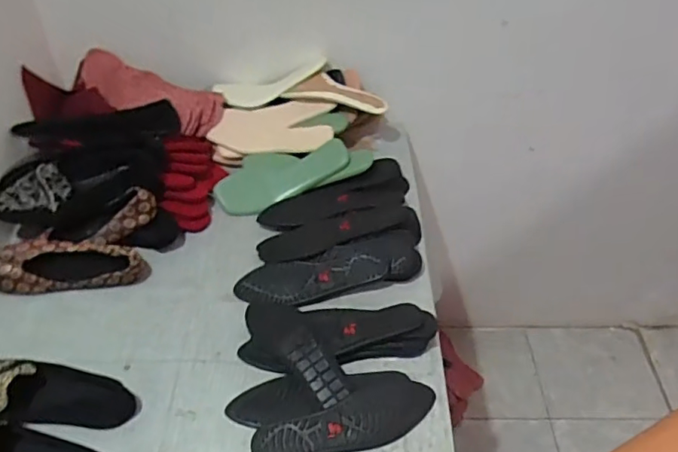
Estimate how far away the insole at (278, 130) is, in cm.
104.4
